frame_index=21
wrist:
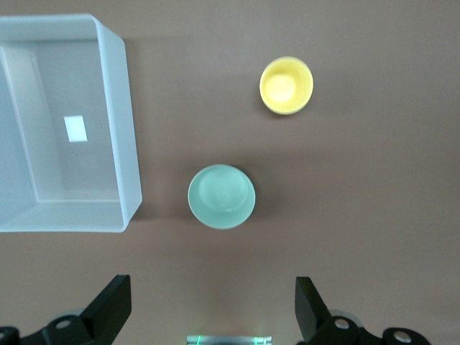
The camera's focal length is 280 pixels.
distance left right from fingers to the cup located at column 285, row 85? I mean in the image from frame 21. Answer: right by 10.3cm
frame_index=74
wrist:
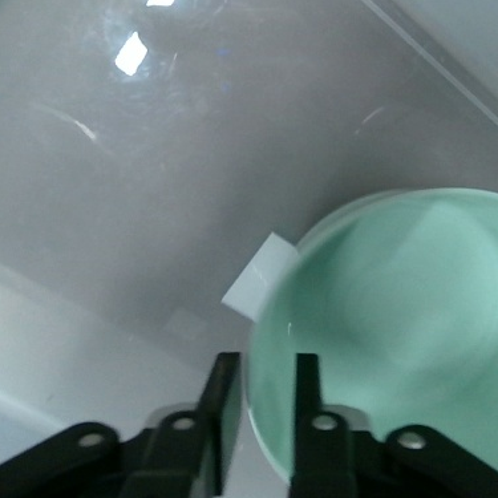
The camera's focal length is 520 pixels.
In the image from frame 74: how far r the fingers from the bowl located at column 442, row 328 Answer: 7.9cm
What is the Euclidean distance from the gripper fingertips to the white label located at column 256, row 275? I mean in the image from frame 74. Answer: 5.1cm
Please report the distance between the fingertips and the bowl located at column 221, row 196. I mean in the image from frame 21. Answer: 37.7cm
